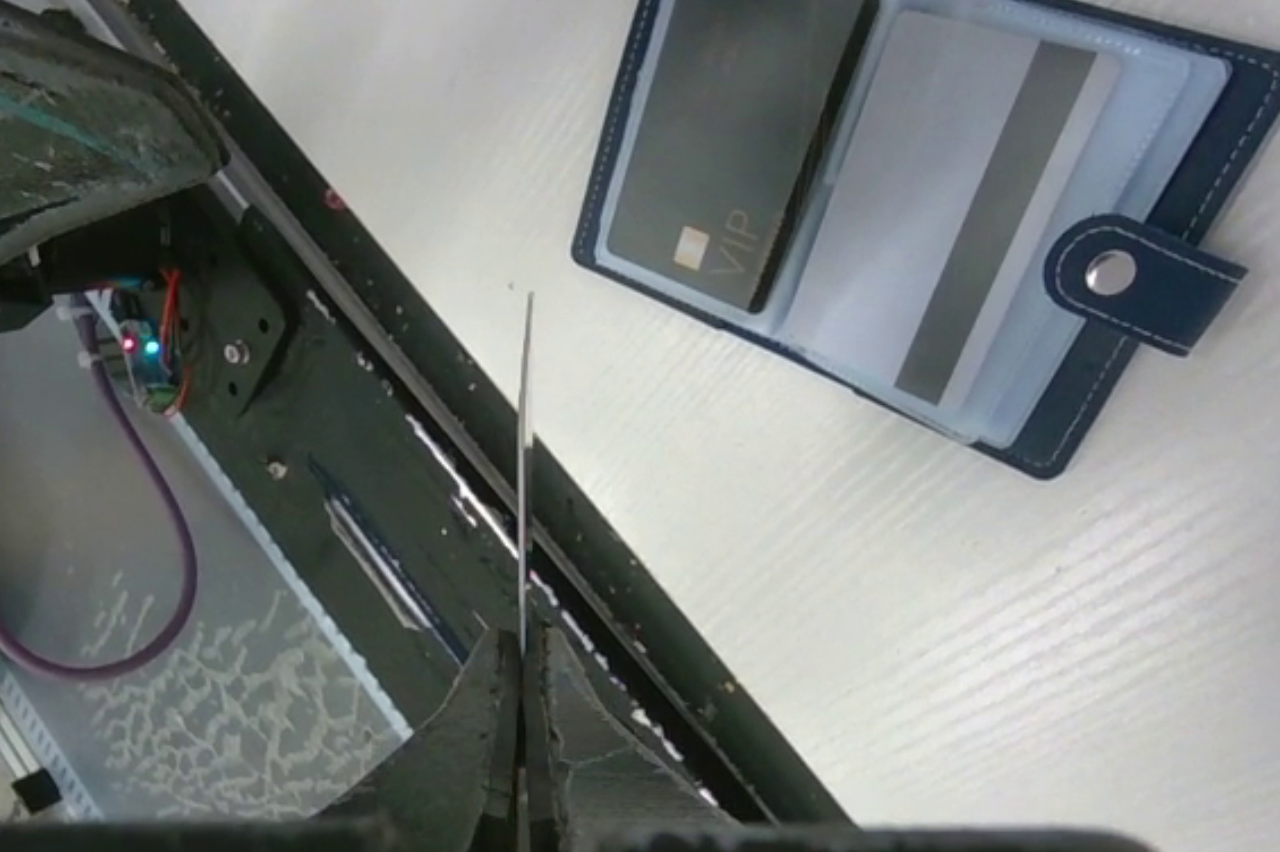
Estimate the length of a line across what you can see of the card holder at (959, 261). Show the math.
Physical span ≈ 16.9 cm
Edges: (608, 113), (1235, 286)
Apparent span = sqrt((1235 - 608)^2 + (286 - 113)^2) = 650 px
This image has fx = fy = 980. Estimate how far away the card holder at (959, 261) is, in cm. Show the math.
Depth = focal length * physical span / apparent span = 980 * 16.9 / 650 = 25.5 cm
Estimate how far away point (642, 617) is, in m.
0.357
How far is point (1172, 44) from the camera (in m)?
0.207
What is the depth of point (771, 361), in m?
0.293
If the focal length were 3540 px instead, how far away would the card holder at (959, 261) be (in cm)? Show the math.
Depth = focal length * physical span / apparent span = 3540 * 16.9 / 650 = 92.0 cm
